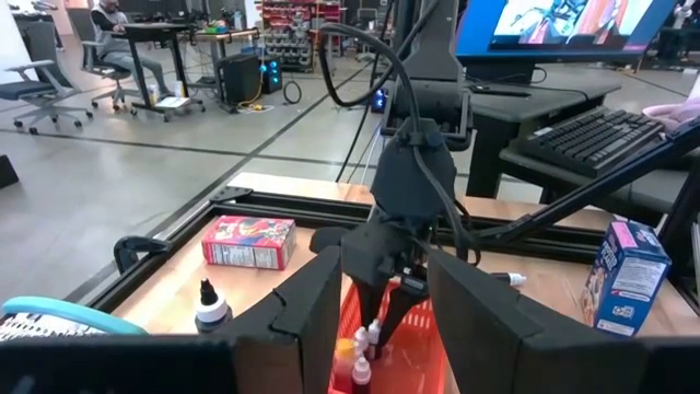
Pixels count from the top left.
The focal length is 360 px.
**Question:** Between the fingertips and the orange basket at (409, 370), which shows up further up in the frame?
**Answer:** The fingertips.

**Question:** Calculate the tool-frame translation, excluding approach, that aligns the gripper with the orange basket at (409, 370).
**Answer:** Right: 4.9 cm, down: 24.0 cm.

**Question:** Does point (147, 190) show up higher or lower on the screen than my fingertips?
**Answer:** Higher.

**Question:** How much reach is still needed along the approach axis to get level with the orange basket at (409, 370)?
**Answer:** 19.3 cm.

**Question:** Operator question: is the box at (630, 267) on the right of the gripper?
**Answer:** Yes.

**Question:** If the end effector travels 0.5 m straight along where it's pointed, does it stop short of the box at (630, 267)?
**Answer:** No.

